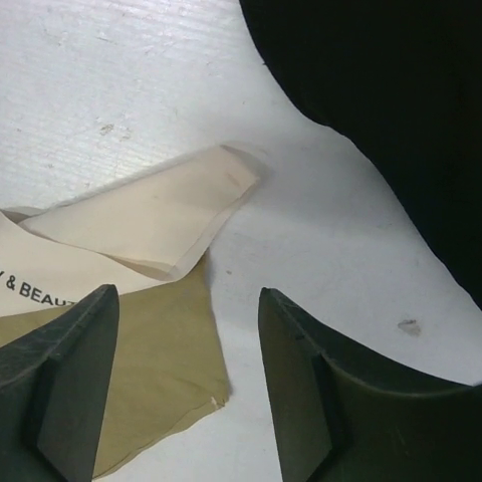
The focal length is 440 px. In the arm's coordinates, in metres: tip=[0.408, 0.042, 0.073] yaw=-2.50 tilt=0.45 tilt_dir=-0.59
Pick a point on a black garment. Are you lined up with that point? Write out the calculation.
Black garment: pixel (469, 89)
Spot straight below the gripper: (209, 224)
Gap right in the image ≈ 0.090 m
Gap up in the image ≈ 0.065 m
Image right, in the arm's axes = (cos(yaw), sin(yaw)) = (cos(-2.50), sin(-2.50)) = (-0.801, -0.598)
Image up, in the arm's axes = (-sin(yaw), cos(yaw)) = (0.598, -0.801)
Move = gap right × image right + gap up × image up = 0.090 × (-0.801, -0.598) + 0.065 × (0.598, -0.801) = (-0.033, -0.106) m
Goal = tip + move = (0.408, 0.042) + (-0.033, -0.106) = (0.375, -0.064) m
Length of the move = √((-0.033)² + (-0.106)²) = 0.111 m
Lined up (within 0.02 m)? 0.111 ≥ 0.02, so no
